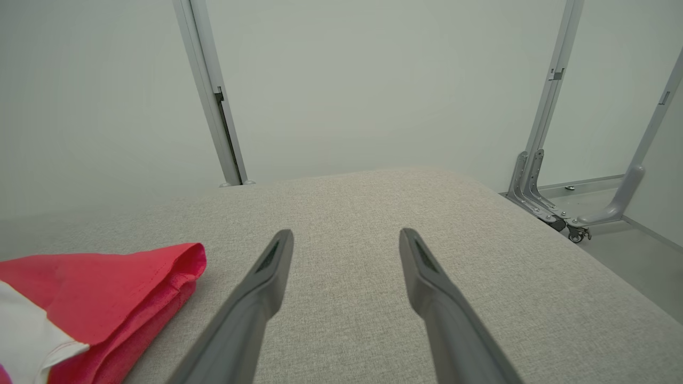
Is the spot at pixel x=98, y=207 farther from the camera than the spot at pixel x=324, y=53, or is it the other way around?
The spot at pixel x=324, y=53.
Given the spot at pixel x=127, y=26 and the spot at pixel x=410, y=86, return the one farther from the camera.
The spot at pixel x=410, y=86.
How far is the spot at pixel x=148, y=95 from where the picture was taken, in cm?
About 63.8 centimeters.
